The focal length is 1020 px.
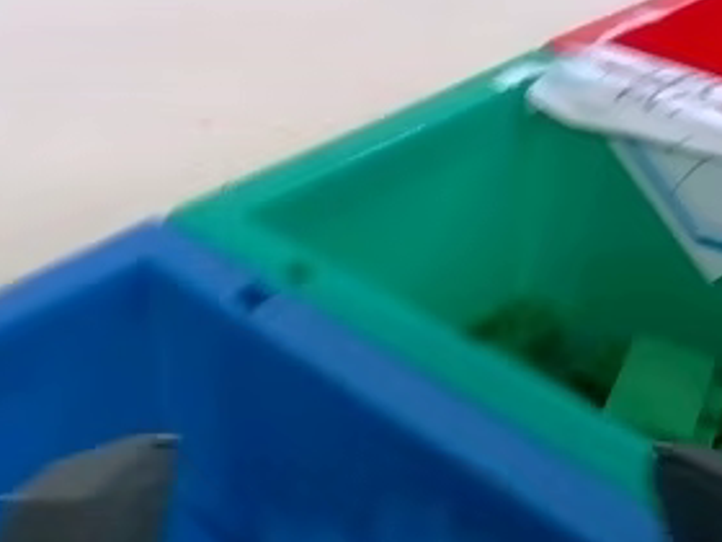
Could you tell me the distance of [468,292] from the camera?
0.27 meters

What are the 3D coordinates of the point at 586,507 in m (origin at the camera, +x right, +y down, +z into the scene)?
(0.030, 0.032, 0.135)

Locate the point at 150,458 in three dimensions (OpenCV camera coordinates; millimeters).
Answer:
(-20, 18, 96)

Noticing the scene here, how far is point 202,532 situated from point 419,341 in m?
0.07

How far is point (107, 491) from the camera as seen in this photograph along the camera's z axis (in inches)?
3.23

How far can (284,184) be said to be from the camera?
8.34 inches

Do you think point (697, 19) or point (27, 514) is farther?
point (697, 19)

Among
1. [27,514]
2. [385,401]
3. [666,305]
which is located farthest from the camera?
[666,305]

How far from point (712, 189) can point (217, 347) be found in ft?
0.42

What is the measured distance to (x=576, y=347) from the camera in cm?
27.1

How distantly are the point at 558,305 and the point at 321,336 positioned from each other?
0.417ft

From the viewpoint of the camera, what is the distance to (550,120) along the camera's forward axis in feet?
0.86

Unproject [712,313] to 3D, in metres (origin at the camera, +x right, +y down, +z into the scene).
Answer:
(0.085, 0.011, 0.248)

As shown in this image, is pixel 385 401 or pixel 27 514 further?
pixel 385 401

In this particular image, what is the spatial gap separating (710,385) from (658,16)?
11.2 centimetres

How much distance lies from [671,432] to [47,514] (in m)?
0.17

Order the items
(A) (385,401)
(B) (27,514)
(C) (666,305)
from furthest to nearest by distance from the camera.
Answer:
1. (C) (666,305)
2. (A) (385,401)
3. (B) (27,514)

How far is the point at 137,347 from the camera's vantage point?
18.5 cm

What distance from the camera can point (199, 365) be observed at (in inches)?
7.17

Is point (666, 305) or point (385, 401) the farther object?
point (666, 305)

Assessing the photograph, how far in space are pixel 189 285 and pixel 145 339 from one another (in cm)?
1.6

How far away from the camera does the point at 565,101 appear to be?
0.840ft

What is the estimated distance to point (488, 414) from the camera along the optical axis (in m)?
0.15
